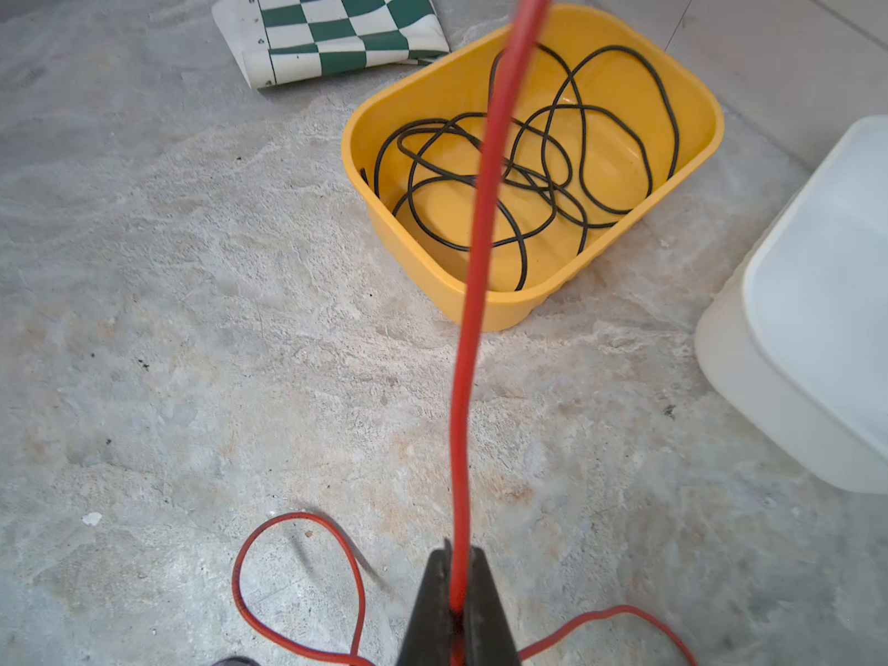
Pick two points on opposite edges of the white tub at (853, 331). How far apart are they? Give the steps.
Real size ≈ 23.1 cm
Opposite edges: (853, 125), (853, 490)
Size in the image = 490 - 125 = 365 px
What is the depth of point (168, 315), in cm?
24.7
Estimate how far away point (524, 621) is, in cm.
20.4
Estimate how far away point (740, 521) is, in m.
0.230
